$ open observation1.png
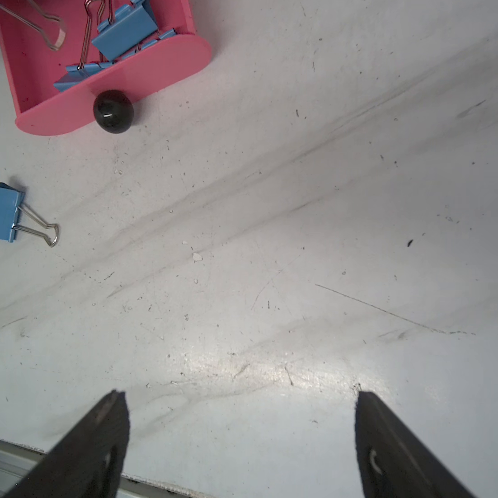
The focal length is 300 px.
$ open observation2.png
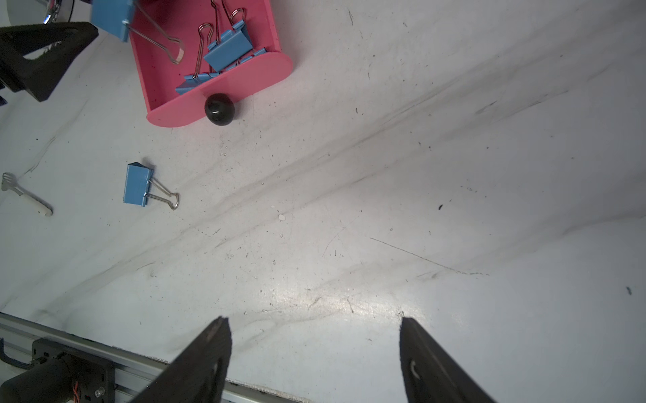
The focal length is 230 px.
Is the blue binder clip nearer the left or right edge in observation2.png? left
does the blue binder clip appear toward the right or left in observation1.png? left
